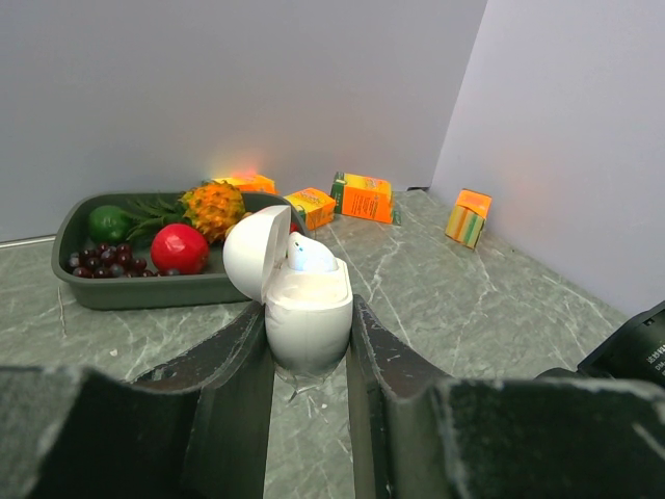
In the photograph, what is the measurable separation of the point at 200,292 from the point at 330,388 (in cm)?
21.7

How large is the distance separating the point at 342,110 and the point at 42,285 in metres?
0.620

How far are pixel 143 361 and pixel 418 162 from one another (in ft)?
2.640

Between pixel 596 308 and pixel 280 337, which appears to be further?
pixel 596 308

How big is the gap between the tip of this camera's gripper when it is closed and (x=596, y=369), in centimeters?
19.9

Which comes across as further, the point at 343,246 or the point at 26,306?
the point at 343,246

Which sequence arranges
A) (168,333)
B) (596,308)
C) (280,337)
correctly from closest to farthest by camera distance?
(280,337) < (168,333) < (596,308)

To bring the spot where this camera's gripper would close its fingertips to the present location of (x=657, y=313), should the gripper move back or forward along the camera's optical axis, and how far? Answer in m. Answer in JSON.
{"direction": "forward", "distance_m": 0.073}

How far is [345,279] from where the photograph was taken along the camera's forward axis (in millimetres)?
130

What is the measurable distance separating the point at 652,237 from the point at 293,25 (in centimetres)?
72.8

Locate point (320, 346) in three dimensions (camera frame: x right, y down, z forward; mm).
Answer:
(-3, 25, 106)

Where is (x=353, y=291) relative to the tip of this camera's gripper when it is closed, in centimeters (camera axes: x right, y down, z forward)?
(4.2, 4.6, 50.8)

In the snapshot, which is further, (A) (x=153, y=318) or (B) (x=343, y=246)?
(B) (x=343, y=246)

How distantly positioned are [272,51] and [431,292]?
1.656ft

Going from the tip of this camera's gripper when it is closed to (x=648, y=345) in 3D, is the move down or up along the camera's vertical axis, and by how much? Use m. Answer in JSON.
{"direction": "down", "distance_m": 0.033}

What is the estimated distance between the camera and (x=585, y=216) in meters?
0.787

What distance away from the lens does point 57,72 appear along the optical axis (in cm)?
57.6

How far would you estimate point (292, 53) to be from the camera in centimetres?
73.5

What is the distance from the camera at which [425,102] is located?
37.29 inches

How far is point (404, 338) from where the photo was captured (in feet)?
1.911

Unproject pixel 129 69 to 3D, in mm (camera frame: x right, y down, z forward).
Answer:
(-310, -281, 619)

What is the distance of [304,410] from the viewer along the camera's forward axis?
45.8 centimetres

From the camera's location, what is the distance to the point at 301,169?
883 mm

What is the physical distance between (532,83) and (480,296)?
0.465 meters

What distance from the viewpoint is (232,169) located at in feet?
2.632

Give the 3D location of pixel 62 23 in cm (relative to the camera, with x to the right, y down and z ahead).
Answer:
(-36.7, -31.3, 55.0)

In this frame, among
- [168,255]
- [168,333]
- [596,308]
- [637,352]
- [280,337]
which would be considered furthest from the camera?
[596,308]
